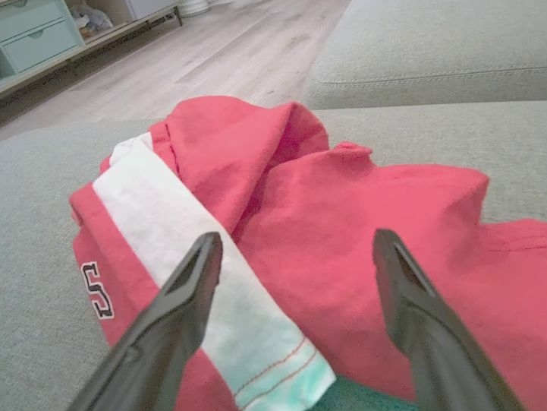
Tell me the distance from the camera to pixel (x=378, y=159). Answer in millimetres.

Its depth is about 249 mm.

Tell me the distance from the camera to pixel (x=13, y=42). Answer in millimetres.

Its depth is about 1836 mm.

Tell me the distance from the camera to pixel (x=518, y=220). Answer in millimetres.

Its depth is about 163 mm.

Tell me the distance from the camera to pixel (x=139, y=44). Answer in millimetres.

Its depth is about 2691 mm.

Tell me the distance from the camera to pixel (x=164, y=189). Answer in millimetres.

Its depth is about 142 mm.

Tell me the distance from the camera to pixel (x=425, y=71). Answer in millimetres.

Its depth is about 469 mm.

